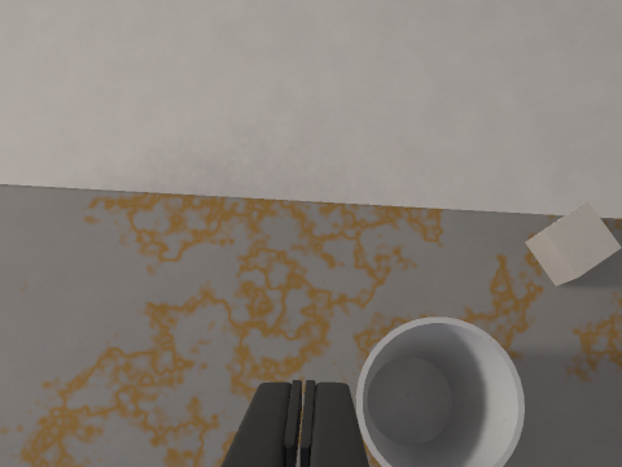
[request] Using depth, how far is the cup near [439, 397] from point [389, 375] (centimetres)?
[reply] 3.1
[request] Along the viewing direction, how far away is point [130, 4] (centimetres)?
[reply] 117.0
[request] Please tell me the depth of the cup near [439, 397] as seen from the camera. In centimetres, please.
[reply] 38.6
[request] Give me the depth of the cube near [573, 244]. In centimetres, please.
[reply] 38.0
